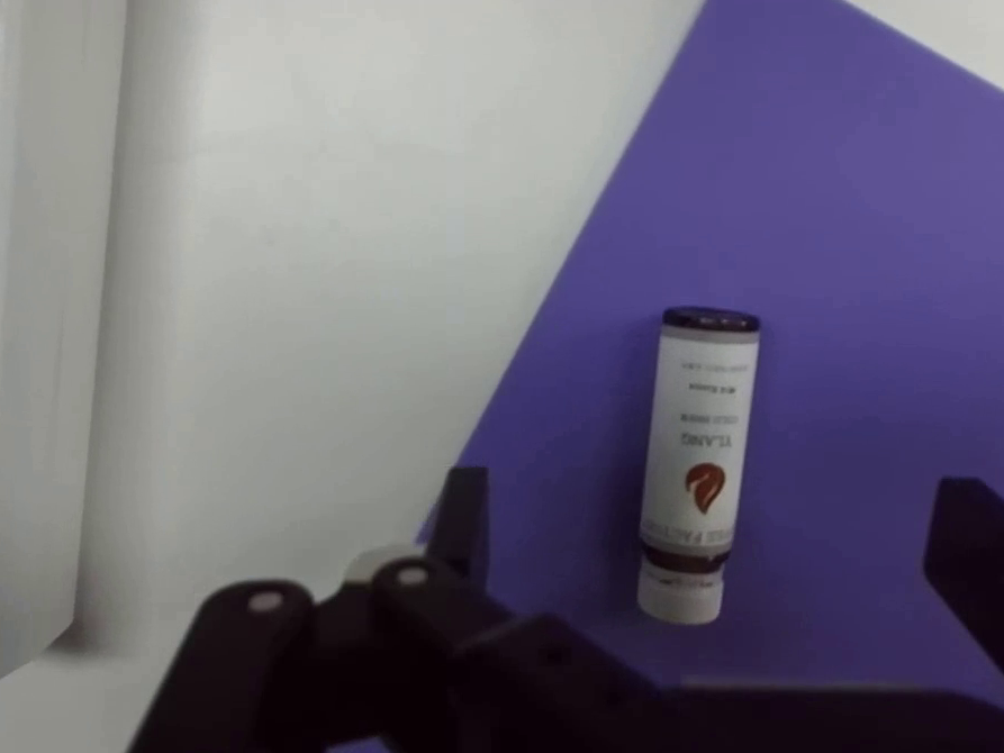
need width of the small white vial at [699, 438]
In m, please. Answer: Around 0.024 meters across.
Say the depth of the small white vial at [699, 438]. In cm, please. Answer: It's roughly 19.6 centimeters from the lens.
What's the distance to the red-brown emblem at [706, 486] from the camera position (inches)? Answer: 7.8 inches, roughly.
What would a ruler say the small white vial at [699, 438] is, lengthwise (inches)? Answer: Looks like 3.1 inches.
